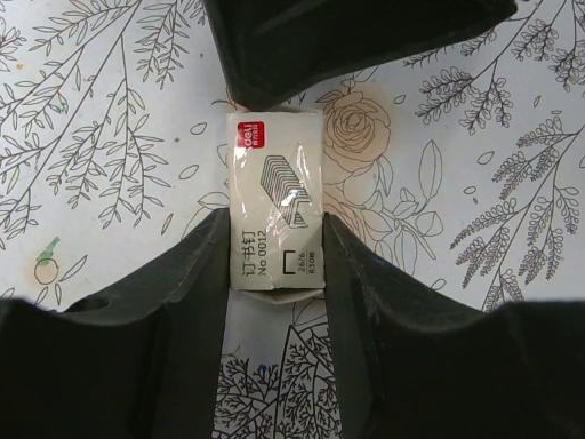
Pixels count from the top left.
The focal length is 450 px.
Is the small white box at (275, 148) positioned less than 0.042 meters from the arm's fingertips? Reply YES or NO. YES
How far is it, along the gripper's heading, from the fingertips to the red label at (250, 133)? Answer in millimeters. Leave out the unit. 15
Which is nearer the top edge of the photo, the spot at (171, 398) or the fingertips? the fingertips
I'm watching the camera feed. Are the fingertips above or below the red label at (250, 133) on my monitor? below
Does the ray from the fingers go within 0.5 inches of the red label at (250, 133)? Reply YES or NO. NO
